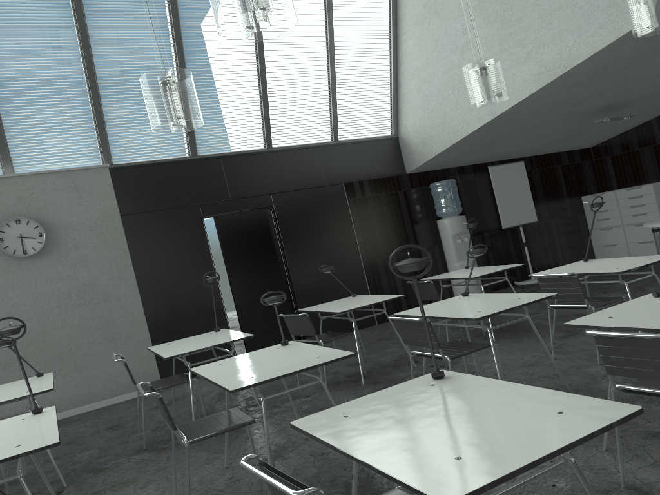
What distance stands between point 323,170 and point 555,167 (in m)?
4.39

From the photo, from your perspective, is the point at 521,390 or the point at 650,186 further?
the point at 650,186

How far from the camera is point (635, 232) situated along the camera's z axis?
9074 mm

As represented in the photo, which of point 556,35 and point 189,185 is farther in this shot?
point 189,185

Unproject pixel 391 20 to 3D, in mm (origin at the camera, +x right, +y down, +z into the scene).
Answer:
(840, -3101, 7802)

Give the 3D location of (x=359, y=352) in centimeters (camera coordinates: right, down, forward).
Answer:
(27, 95, 521)

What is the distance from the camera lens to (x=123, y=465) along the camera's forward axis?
4018 millimetres

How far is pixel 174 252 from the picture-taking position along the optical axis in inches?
263

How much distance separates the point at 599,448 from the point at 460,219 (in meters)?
5.37

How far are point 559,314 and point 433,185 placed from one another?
2.71m

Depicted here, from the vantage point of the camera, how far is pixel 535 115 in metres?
7.00

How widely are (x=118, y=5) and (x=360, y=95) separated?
127 inches

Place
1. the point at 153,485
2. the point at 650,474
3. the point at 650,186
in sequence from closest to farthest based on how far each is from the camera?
1. the point at 650,474
2. the point at 153,485
3. the point at 650,186

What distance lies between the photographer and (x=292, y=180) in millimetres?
7437

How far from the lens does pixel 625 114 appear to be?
7.63 m

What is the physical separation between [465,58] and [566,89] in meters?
1.24

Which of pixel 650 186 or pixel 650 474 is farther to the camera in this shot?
pixel 650 186

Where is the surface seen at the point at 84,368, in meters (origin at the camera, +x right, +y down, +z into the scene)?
(-2.56, 1.27, 5.97)

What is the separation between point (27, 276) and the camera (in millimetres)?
5791

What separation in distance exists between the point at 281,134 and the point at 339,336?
3296 millimetres

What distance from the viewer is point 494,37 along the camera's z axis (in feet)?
21.0

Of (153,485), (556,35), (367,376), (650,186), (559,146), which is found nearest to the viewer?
(153,485)

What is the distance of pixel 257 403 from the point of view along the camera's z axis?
448 cm
